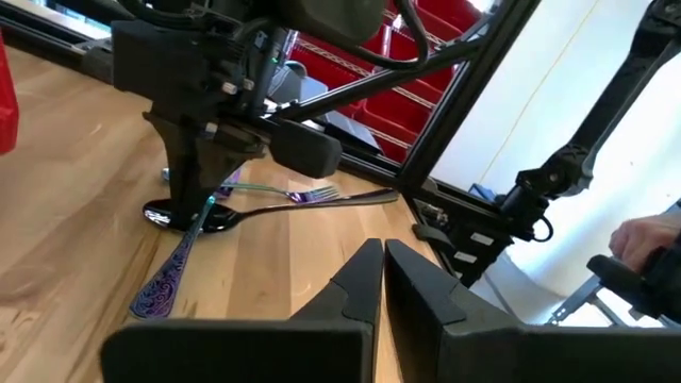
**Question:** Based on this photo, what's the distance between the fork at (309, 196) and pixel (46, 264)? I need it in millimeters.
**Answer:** 241 mm

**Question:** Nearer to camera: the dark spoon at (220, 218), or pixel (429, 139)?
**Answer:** the dark spoon at (220, 218)

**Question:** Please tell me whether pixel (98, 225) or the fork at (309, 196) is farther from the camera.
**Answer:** the fork at (309, 196)

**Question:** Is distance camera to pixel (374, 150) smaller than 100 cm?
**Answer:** yes

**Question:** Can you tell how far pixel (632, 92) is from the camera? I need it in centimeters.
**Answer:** 49 cm

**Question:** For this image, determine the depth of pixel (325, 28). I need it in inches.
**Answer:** 7 in

